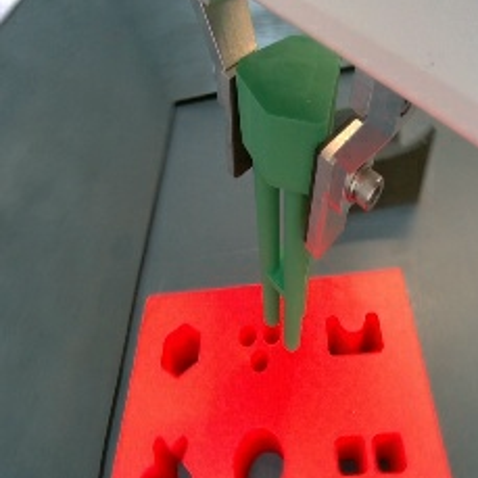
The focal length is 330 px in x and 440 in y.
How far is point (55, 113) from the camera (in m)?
0.38
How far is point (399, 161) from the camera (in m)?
0.34
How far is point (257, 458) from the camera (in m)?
0.27
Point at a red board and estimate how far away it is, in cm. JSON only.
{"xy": [351, 418], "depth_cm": 22.9}
